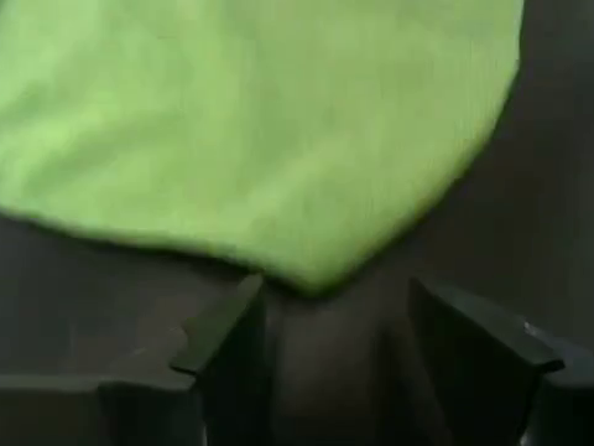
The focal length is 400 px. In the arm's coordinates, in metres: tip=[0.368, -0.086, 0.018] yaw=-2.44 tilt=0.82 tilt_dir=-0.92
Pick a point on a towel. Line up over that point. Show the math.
Towel: at (244, 131)
Spot straight below the gripper: (329, 312)
Offset right in the picture ~ -0.030 m
Offset up in the picture ~ 0.066 m
Picture right, in the arm's axes = (cos(yaw), sin(yaw)) = (cos(-2.44), sin(-2.44)) = (-0.764, -0.645)
Picture up, in the arm's axes = (-sin(yaw), cos(yaw)) = (0.645, -0.764)
Move = offset right * picture right + offset up * picture up = -0.030 * (-0.764, -0.645) + 0.066 * (0.645, -0.764) = (0.065, -0.031) m
New position = tip + move = (0.368, -0.086) + (0.065, -0.031) = (0.433, -0.117) m
Distance to move = sqrt(0.065**2 + (-0.031)**2) = 0.072 m
Lined up to begin with (within 0.02 m)? 0.072 >= 0.02, so no
